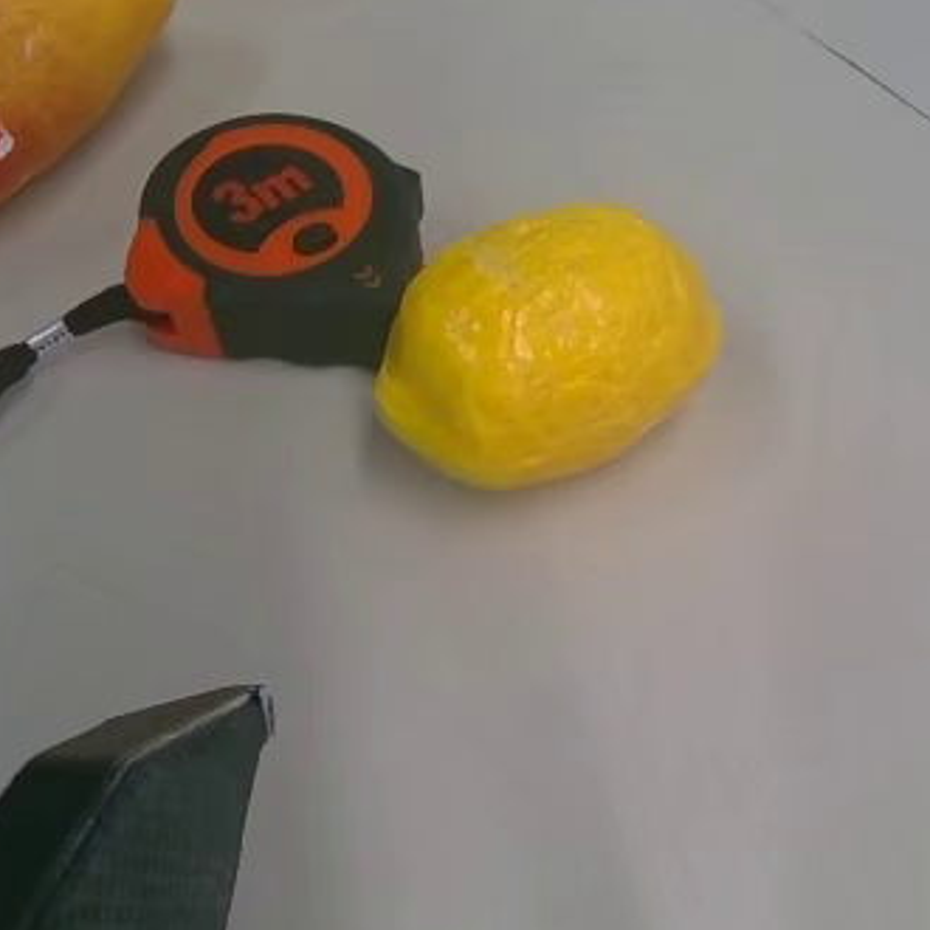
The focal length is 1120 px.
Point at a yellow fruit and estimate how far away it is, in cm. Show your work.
Pixel: (562, 328)
Edge pixels: (386, 425), (696, 270)
Size in pixels = sqrt((696 - 386)^2 + (425 - 270)^2) = 347 px
True size ≈ 7.4 cm
Depth = focal length * true size / size in pixels = 1120 * 7.4 / 347 = 23.9 cm
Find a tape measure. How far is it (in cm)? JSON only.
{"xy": [280, 229], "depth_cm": 24.9}
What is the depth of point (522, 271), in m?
0.22
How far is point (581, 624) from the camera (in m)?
0.24
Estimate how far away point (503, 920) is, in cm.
21.2
